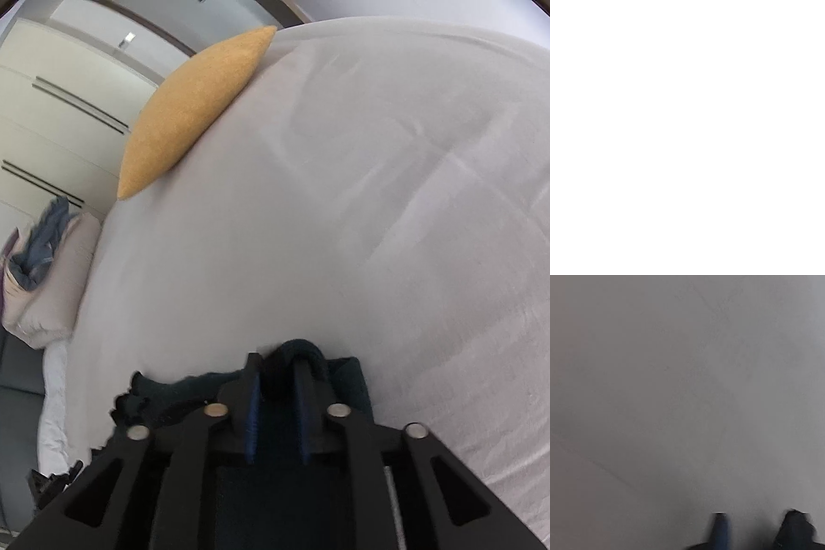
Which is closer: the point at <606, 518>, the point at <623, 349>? the point at <606, 518>
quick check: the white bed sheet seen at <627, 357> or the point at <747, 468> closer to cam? the white bed sheet seen at <627, 357>
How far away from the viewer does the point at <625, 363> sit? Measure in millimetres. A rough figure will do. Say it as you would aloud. one hundred sixty-one millimetres
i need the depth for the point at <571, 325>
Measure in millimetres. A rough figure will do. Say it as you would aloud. one hundred forty-four millimetres
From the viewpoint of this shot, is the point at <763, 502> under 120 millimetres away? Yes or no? no
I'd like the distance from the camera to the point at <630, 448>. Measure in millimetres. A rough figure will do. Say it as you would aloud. one hundred forty-nine millimetres
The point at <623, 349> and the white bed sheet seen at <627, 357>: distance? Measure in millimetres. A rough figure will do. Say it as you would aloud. six millimetres
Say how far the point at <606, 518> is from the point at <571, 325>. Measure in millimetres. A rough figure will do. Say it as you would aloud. ninety-nine millimetres
